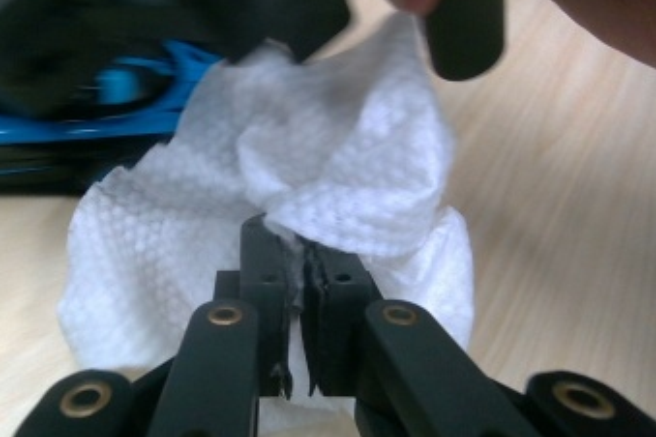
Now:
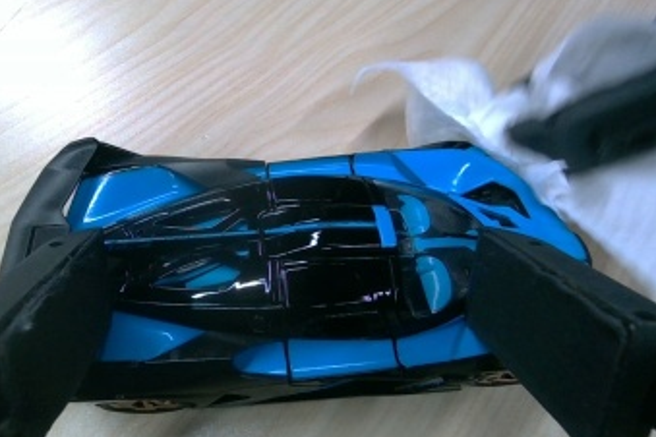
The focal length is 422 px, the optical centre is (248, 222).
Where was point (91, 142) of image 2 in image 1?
out of view
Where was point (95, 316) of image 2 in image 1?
on the gripper
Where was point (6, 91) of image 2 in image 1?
out of view
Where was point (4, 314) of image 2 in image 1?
on the gripper
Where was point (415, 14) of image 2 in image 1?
out of view
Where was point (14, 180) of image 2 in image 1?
out of view
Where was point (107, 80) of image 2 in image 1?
out of view
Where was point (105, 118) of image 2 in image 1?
out of view
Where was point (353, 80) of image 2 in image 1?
out of view
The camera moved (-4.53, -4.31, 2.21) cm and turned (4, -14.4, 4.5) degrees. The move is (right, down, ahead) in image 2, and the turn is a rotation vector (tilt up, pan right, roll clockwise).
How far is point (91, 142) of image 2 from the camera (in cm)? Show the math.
In image 1: out of view, so can't triangulate
Depth by eye ≈ 10.4 cm
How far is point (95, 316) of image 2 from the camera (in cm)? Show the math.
In image 1: it moves with the camera, so can't triangulate
Depth by eye ≈ 8.2 cm
